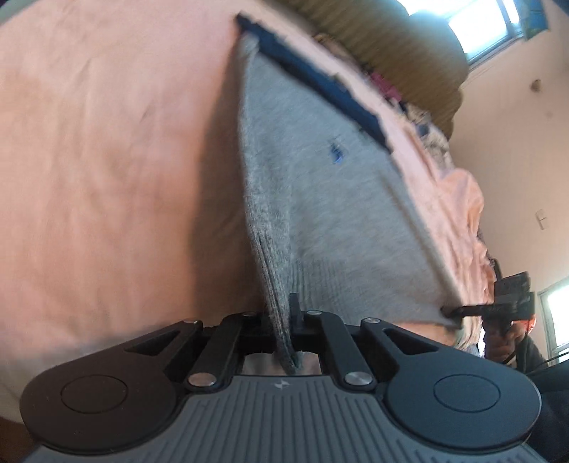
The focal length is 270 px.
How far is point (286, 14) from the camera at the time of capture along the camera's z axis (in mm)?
1128

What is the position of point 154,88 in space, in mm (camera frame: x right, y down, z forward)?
(-97, -114, 165)

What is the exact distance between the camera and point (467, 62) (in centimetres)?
135.4

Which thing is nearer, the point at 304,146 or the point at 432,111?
the point at 304,146

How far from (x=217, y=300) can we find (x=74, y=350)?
80 millimetres

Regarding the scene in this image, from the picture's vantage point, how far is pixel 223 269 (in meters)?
0.149

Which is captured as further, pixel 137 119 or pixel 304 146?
pixel 304 146

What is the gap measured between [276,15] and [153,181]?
750 millimetres

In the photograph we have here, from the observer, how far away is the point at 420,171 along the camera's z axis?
0.681 meters

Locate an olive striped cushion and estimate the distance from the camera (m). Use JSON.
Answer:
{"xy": [391, 46], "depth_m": 1.313}

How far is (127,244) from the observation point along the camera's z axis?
0.116m

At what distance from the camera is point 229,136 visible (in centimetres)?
20.0

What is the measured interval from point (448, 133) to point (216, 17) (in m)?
2.556

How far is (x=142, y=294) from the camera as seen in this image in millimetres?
112

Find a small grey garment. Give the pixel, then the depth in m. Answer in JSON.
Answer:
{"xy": [320, 185], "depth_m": 0.256}

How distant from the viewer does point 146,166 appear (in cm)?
14.0

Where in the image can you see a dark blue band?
[313, 78]

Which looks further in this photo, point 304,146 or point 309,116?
point 309,116

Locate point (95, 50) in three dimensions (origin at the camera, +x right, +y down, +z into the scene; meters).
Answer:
(-0.150, -0.151, 0.135)

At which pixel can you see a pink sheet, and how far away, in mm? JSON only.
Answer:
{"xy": [106, 160], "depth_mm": 122}

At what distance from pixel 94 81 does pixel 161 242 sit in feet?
0.433

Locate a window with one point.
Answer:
[479,28]
